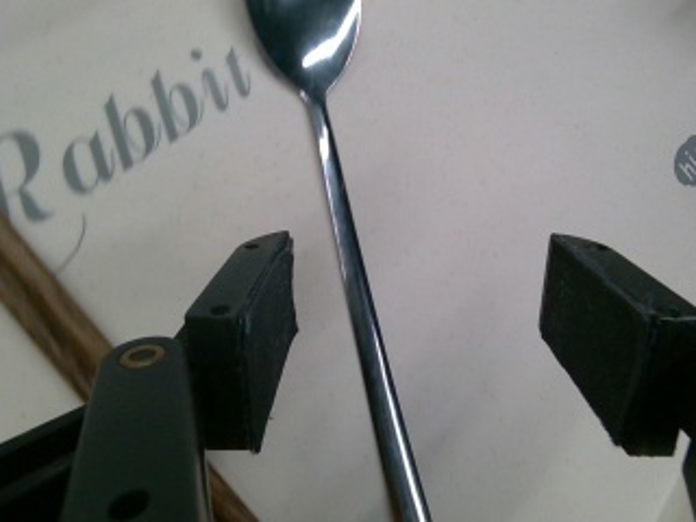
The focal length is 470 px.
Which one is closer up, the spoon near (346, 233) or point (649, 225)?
The spoon near (346, 233)
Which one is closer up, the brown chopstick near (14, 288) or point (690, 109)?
The brown chopstick near (14, 288)
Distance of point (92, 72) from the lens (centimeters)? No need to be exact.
12 cm
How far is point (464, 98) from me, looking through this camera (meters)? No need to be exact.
0.16 m
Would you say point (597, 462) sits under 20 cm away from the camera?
Yes
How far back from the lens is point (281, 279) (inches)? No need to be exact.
4 in
